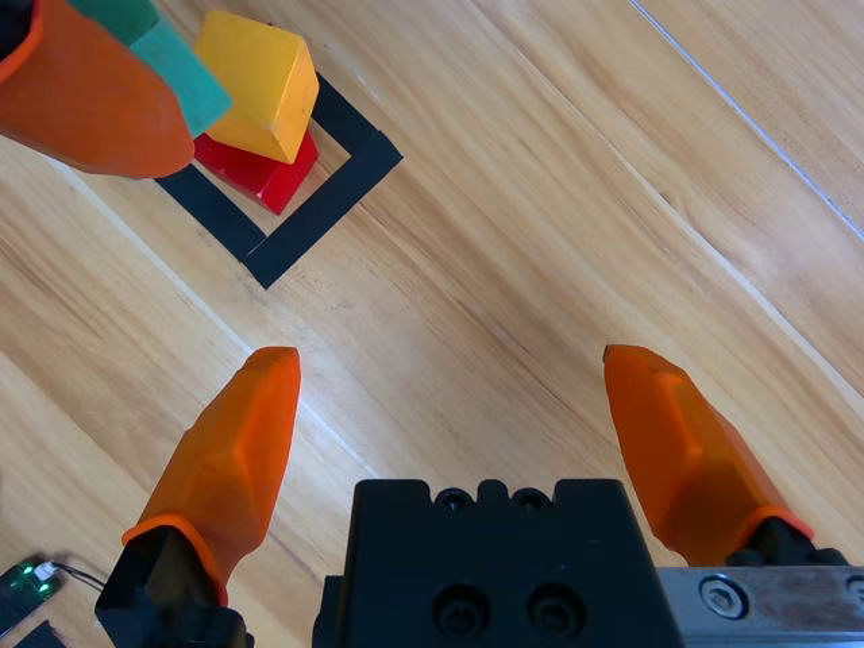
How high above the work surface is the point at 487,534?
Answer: around 208 mm
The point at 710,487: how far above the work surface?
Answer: around 184 mm
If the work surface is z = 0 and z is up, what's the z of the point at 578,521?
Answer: around 206 mm
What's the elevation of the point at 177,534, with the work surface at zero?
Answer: around 197 mm
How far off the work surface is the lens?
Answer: around 284 mm
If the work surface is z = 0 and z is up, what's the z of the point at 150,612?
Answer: around 207 mm
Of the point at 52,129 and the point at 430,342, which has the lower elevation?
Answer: the point at 430,342
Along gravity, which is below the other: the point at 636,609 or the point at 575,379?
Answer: the point at 575,379
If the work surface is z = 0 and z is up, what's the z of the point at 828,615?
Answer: around 213 mm
